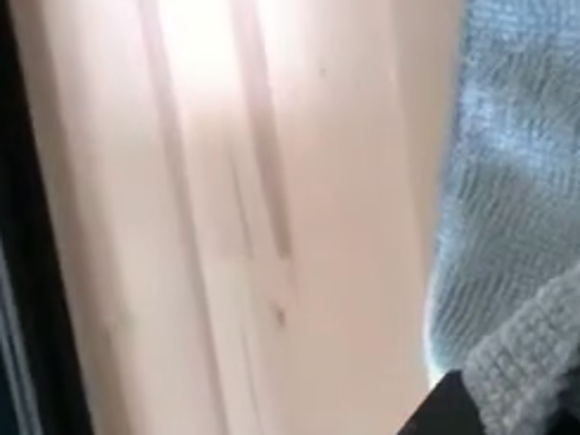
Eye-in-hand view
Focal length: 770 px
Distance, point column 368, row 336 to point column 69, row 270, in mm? 165 mm.
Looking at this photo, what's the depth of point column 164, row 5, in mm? 233 mm.
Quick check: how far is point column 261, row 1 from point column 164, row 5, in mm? 45 mm.
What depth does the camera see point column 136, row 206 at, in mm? 267 mm.
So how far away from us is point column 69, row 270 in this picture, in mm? 316 mm.
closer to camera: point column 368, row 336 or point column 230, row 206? Point column 368, row 336.
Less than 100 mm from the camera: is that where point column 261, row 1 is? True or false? False.
